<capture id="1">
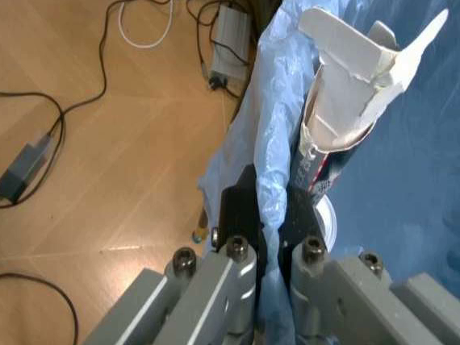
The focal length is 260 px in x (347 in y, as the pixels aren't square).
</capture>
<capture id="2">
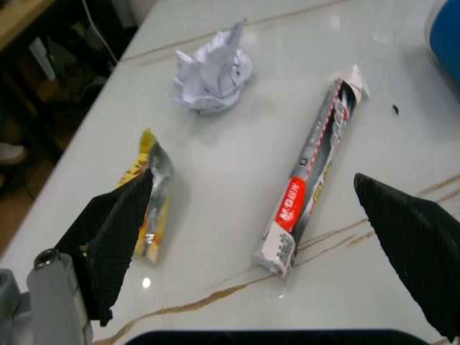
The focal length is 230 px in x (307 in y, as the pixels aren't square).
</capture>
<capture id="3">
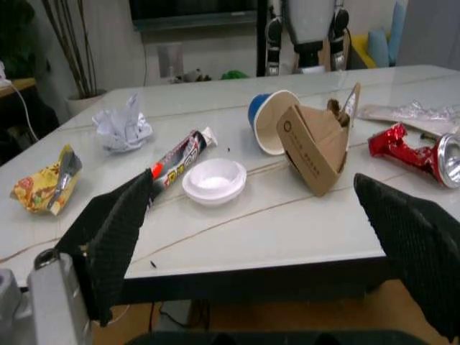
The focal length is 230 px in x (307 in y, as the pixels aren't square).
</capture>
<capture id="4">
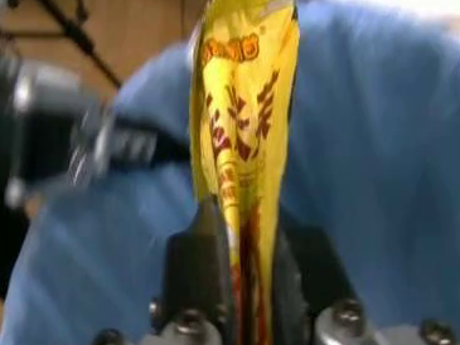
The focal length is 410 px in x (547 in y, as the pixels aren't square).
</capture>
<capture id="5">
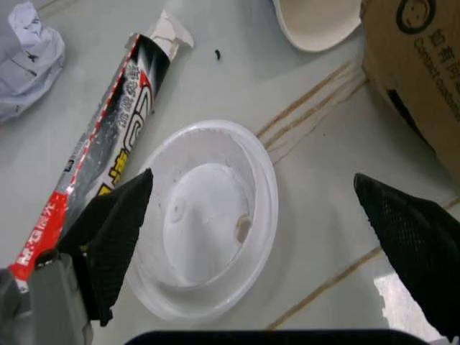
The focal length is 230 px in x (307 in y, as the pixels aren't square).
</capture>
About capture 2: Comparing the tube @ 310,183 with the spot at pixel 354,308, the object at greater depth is the tube @ 310,183.
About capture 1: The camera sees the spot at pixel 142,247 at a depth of 80.6 cm.
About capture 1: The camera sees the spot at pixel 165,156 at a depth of 90.7 cm.
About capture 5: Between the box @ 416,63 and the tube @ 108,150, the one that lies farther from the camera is the tube.
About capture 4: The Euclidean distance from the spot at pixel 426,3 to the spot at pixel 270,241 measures 17.4 cm.
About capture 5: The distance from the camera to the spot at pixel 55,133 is 21.7 cm.
